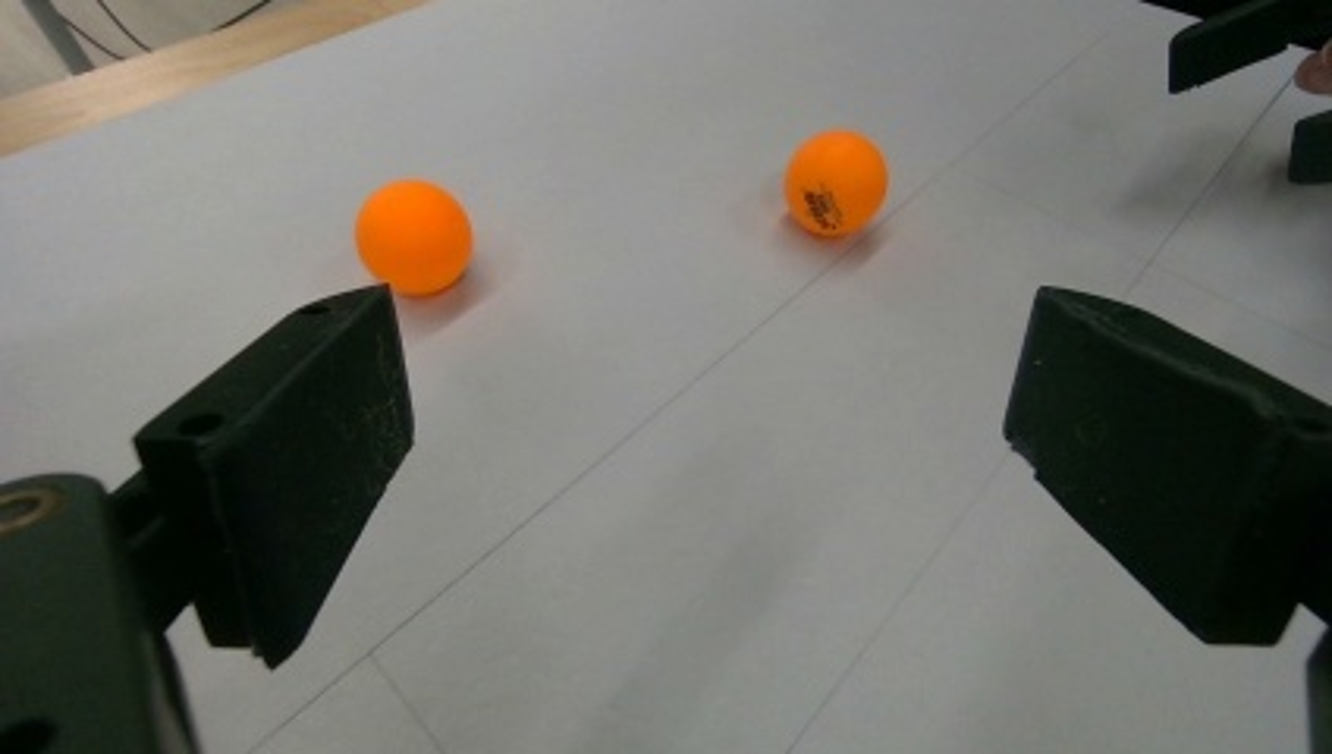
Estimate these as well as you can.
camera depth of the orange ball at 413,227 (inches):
9
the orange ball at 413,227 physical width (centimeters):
4
